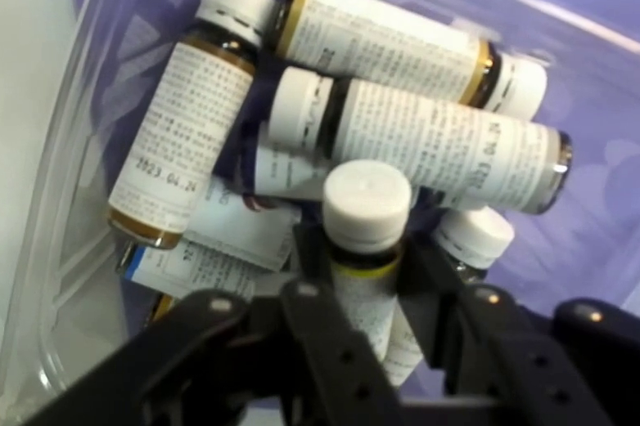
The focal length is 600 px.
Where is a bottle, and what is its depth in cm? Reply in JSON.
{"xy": [210, 68], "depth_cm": 15.9}
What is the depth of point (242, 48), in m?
0.160
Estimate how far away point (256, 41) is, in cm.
16.1
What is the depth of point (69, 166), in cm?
21.6
